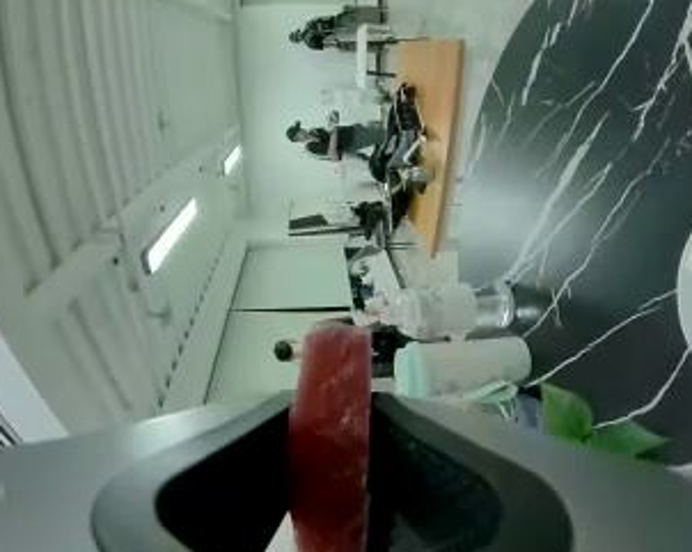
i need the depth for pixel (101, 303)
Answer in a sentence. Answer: As far as I can tell, pixel (101, 303) is 2.31 meters from the camera.
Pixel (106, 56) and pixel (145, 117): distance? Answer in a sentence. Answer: Between pixel (106, 56) and pixel (145, 117), the distance is 0.81 meters.
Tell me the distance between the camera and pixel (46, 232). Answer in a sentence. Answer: From where the picture was taken, pixel (46, 232) is about 1.68 meters away.
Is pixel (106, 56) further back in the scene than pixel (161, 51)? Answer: no
